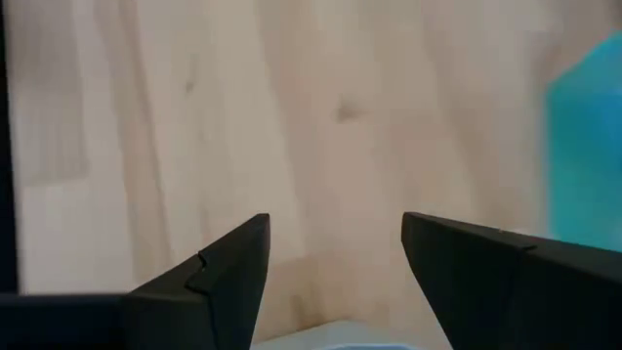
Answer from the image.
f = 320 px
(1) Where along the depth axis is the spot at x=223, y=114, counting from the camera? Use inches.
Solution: Its depth is about 9.4 in.
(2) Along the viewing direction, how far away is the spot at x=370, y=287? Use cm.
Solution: Its depth is about 22.9 cm.
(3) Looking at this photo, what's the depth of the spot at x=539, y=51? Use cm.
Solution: Estimated at 28.7 cm.
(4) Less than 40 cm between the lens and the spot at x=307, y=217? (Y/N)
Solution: Y.
